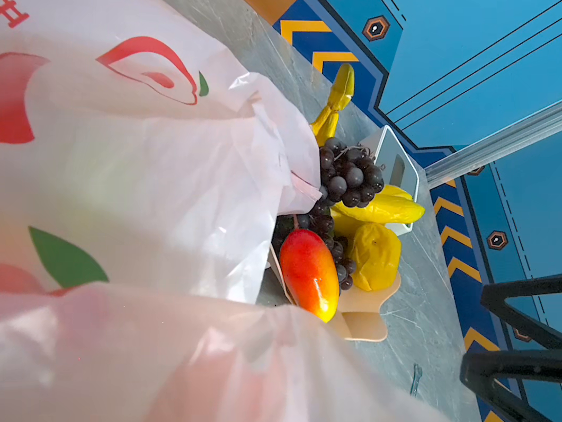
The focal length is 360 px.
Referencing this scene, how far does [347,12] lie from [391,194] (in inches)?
12.99

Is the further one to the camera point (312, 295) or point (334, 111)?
point (334, 111)

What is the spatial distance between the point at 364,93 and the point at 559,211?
0.488 m

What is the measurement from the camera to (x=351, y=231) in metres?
0.451

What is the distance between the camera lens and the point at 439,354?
63.1cm

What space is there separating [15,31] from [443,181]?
38.88 inches

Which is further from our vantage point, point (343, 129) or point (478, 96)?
point (478, 96)

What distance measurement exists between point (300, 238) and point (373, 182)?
0.350ft

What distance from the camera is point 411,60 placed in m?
0.691

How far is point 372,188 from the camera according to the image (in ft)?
1.218

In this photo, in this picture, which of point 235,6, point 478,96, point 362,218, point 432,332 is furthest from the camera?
point 478,96

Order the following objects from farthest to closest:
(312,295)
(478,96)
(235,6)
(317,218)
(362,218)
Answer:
1. (478,96)
2. (235,6)
3. (362,218)
4. (317,218)
5. (312,295)

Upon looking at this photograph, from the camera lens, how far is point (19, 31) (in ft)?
0.509

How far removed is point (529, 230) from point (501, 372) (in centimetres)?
76.4

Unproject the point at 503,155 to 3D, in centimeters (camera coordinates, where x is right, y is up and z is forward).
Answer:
(56.0, 12.8, 87.5)

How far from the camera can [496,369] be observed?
6.39 inches

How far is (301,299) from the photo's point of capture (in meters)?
0.308

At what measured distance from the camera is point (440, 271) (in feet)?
2.518

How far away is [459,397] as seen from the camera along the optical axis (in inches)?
24.82

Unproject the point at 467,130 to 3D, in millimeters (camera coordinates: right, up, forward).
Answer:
(455, 181, 858)

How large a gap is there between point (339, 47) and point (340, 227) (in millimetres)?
373

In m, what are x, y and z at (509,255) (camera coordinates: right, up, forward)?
(0.525, -0.097, 0.785)
